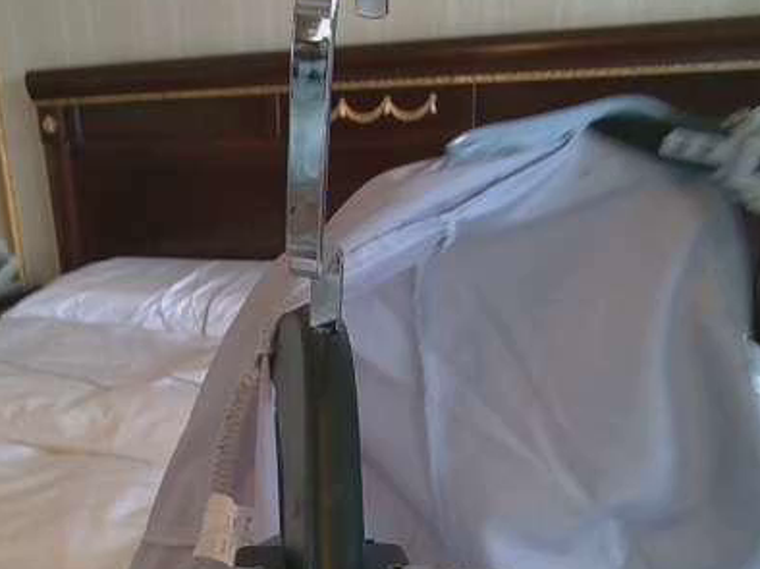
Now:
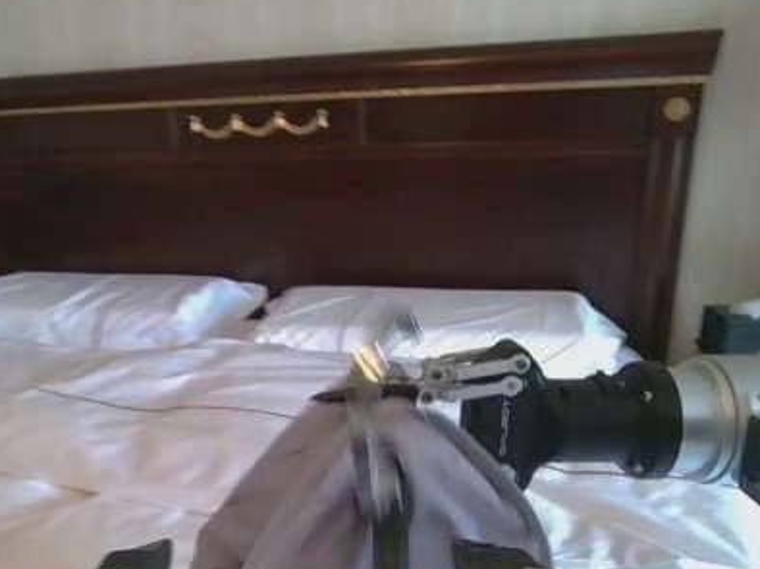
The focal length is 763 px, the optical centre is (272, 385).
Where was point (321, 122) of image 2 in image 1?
[430, 107]
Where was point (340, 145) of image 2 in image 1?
[449, 130]
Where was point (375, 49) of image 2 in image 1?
[489, 32]
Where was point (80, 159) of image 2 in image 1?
[180, 145]
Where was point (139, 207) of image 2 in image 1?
[239, 193]
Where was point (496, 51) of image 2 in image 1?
[622, 33]
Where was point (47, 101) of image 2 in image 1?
[149, 87]
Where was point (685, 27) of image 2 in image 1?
out of view
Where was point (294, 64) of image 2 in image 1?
[405, 48]
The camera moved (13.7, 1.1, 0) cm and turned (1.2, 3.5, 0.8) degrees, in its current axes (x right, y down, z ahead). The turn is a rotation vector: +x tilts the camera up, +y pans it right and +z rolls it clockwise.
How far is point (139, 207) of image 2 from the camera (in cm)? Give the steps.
Match in image 1: (239, 193)
Lens distortion: small
With the camera's turn undone = (239, 193) rotated by (-1.2, -3.5, -0.8) degrees = (190, 210)
Disparity in x = 190 - 139 = 51 px
Pixels from centre = 190 - 272 = -82 px
Depth = (focal length * move right - pixels from centre * move ahead) / disparity = (763 * 13.7 - (-82) * 0) / 51 = (10453.1 - 0) / 51 = 10453.1 / 51 = 205.0 cm
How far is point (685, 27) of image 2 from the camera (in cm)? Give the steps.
Match in image 1: out of view, so can't triangulate
Estimated depth: about 152.9 cm
